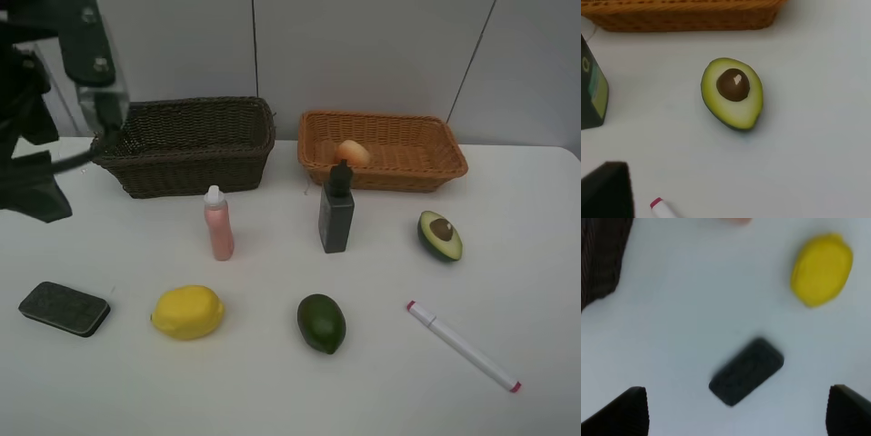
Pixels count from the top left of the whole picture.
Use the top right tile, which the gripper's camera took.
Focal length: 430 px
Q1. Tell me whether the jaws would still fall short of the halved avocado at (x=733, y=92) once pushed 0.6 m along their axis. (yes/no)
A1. No.

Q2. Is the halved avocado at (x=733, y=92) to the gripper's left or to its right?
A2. Left.

